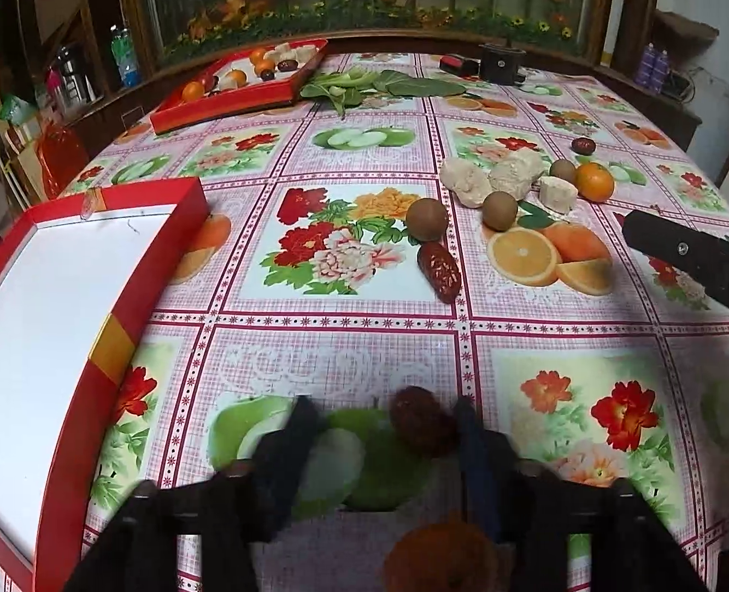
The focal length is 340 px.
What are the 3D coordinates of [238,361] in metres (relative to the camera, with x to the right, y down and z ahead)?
(-0.057, 0.028, 0.142)

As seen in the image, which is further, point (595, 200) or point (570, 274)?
point (595, 200)

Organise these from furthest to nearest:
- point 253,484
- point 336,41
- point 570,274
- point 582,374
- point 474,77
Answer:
point 336,41, point 474,77, point 570,274, point 582,374, point 253,484

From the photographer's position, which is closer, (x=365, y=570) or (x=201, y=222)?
(x=365, y=570)

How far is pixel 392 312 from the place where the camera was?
6.03 inches

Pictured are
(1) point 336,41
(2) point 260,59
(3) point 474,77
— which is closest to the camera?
(3) point 474,77

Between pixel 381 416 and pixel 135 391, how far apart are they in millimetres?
119

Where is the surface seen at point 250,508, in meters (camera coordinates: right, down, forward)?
(-0.029, 0.051, 0.067)

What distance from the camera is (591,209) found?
20.3 centimetres

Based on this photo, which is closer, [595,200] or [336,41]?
[595,200]

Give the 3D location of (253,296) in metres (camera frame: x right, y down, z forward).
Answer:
(-0.056, 0.000, 0.164)

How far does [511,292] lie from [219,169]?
24.3 centimetres

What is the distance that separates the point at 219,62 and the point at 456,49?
86.3cm

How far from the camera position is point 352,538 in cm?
9.4

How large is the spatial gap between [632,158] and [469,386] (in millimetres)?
348

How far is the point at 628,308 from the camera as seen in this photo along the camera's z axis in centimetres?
14.8

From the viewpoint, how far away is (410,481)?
0.350 ft

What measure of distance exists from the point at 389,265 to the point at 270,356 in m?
0.074

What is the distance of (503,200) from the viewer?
6.87 inches

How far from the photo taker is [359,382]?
0.133 meters

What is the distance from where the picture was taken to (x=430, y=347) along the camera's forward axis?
0.141m

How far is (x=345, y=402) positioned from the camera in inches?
5.04

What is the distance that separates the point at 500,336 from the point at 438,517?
83 mm
